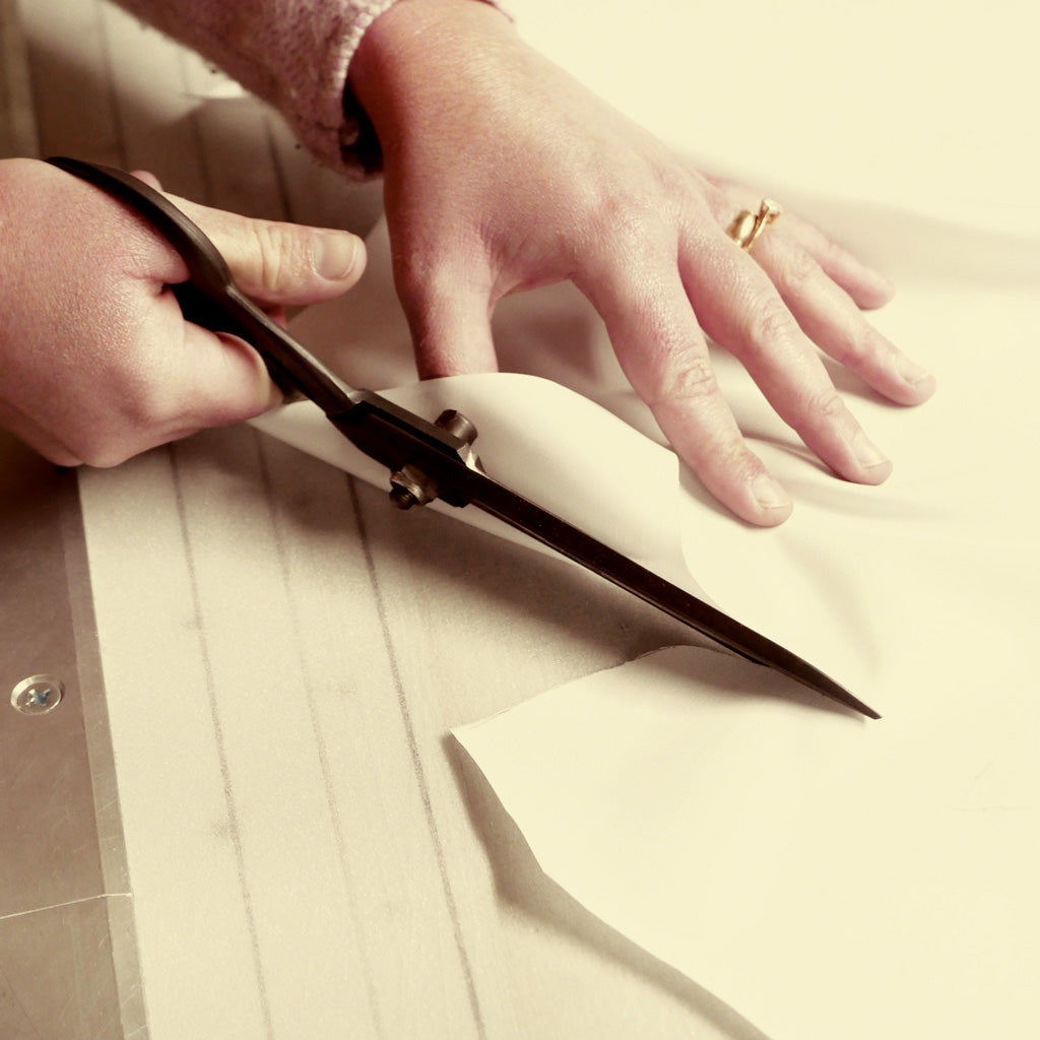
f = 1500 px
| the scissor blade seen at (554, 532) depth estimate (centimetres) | 41.0 |
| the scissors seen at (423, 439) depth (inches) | 16.5 |
